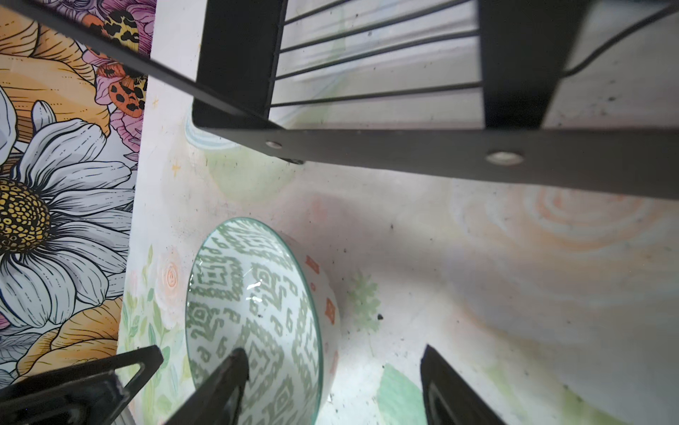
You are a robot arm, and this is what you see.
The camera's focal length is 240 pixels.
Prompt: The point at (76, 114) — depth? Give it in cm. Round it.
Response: 38 centimeters

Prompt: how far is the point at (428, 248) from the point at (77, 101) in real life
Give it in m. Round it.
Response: 0.55 meters

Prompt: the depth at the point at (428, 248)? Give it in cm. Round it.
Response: 13 centimeters

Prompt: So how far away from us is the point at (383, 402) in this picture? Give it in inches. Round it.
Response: 5 inches

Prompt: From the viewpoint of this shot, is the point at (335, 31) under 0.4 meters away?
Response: Yes

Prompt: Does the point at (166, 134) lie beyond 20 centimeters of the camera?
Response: Yes

